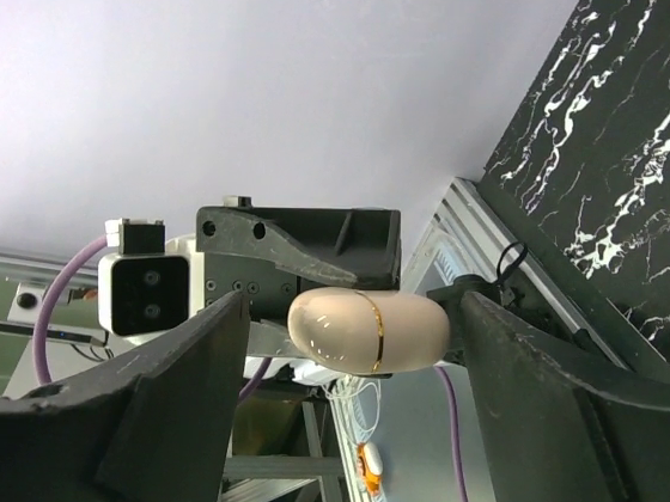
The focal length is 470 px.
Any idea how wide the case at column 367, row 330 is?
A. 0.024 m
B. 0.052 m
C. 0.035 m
A
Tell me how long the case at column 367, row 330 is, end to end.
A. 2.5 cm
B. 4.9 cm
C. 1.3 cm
B
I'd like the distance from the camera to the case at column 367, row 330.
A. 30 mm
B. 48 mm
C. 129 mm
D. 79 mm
C
